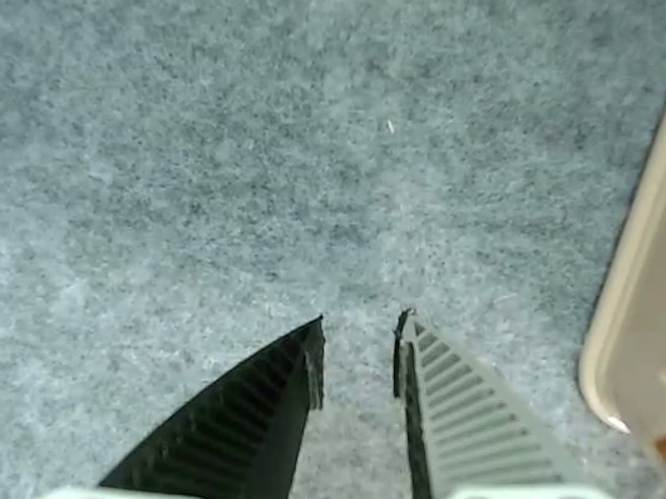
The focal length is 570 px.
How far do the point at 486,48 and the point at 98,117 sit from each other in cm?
8.3

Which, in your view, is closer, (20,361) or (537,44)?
(537,44)

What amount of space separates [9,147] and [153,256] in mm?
39

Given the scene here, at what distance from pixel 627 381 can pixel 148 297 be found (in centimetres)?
10.8

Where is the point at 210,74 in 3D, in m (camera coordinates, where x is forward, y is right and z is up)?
(0.120, -0.026, 0.037)

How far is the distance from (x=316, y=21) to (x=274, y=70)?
13 mm

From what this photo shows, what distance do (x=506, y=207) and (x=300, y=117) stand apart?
1.94 inches

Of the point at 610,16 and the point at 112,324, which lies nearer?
the point at 610,16

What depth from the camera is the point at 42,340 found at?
0.139 meters

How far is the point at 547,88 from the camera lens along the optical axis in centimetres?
11.8

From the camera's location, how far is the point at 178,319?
0.136m

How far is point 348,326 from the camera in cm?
13.4

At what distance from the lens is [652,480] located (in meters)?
0.141

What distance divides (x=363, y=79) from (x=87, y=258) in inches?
2.96

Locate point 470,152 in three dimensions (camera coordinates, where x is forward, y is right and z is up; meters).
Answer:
(0.122, 0.030, 0.021)

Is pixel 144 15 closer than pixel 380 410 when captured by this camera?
Yes

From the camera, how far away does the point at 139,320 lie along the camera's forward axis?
0.447 ft

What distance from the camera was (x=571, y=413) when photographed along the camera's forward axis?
0.138 m

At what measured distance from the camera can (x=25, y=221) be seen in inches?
5.16

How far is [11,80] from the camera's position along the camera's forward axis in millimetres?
123

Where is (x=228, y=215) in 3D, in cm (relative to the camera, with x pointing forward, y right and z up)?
(12.8, -2.4, 0.8)
